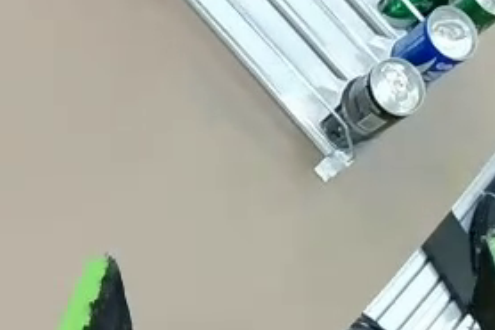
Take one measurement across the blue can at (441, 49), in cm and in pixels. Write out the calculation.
Real size ~ 4.8 cm
Edge pixels: (420, 23), (455, 66)
Apparent size = sqrt((455 - 420)**2 + (66 - 23)**2) = 55 px
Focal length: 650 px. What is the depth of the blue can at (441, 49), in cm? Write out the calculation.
Distance from the camera = focal length * real size / apparent size = 650 * 4.8 / 55 = 56.7 cm
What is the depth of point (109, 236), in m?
0.55
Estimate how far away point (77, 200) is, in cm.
55.5
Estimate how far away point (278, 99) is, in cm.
63.5
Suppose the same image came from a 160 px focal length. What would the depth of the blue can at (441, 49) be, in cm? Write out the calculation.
Distance from the camera = focal length * real size / apparent size = 160 * 4.8 / 55 = 14.0 cm
